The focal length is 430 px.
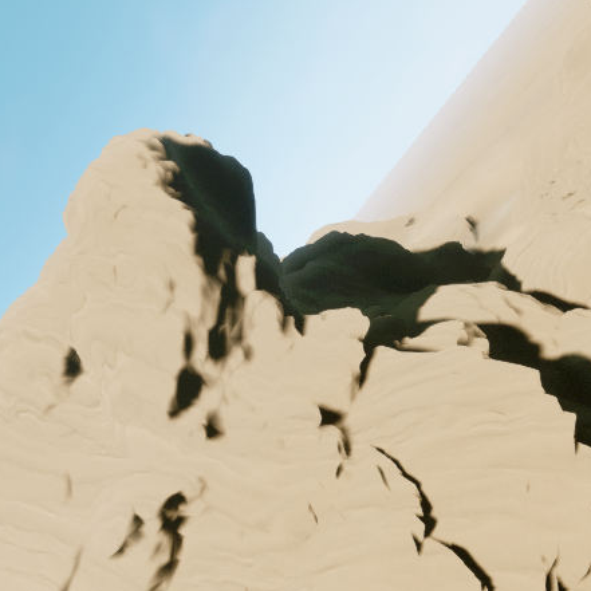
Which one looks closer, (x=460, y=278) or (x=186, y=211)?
(x=186, y=211)

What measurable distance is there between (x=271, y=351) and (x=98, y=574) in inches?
609

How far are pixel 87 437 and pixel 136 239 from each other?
13.2 metres

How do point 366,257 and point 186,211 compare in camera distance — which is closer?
point 186,211

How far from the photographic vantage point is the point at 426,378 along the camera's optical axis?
20490 millimetres

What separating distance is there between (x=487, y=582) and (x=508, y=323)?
717 inches

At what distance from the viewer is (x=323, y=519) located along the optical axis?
61.7ft

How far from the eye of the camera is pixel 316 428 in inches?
842

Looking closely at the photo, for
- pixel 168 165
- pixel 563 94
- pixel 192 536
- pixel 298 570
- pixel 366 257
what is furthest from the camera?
pixel 563 94

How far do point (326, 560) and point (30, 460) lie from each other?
67.5 feet

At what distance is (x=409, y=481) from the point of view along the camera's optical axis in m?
17.7

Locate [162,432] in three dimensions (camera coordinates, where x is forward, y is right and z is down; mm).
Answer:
(21709, -7147, 7329)

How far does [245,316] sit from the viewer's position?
24.1m

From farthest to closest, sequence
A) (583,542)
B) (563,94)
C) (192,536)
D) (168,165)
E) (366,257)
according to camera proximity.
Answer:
1. (563,94)
2. (366,257)
3. (168,165)
4. (192,536)
5. (583,542)

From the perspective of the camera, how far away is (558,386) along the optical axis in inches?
1047

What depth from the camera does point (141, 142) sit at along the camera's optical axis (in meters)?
26.9

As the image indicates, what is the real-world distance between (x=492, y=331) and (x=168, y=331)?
20372 mm

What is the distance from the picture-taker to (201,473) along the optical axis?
21.1 m

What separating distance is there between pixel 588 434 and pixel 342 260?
38.1 meters

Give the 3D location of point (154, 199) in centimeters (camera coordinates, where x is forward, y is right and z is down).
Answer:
(2421, -805, -537)

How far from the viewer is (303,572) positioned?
1831 centimetres

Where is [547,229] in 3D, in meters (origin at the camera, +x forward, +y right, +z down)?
(43.21, 22.96, -5.77)

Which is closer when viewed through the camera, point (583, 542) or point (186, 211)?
point (583, 542)
